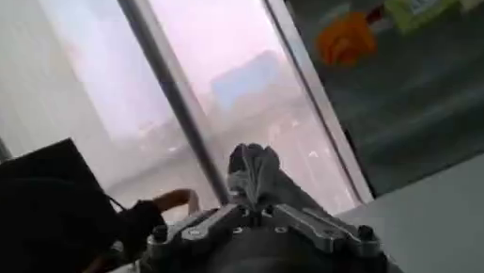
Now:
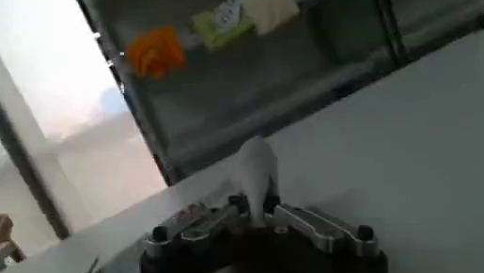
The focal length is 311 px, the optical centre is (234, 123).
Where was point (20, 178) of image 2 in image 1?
[195, 159]
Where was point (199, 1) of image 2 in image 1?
out of view
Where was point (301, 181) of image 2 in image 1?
out of view
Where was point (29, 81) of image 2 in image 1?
[203, 74]
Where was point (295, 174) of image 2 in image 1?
out of view
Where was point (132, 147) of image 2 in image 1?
[291, 133]
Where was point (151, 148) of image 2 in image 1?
[346, 136]
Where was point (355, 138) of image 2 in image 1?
out of view
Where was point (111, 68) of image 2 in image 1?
[310, 59]
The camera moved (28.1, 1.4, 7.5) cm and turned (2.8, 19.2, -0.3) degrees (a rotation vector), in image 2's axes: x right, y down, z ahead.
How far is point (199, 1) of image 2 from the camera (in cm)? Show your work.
Same point in image 1: out of view, so can't triangulate
Depth by eye ~ 148.1 cm
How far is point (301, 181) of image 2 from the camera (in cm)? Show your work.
Same point in image 1: out of view, so can't triangulate
Depth by eye ~ 38.8 cm
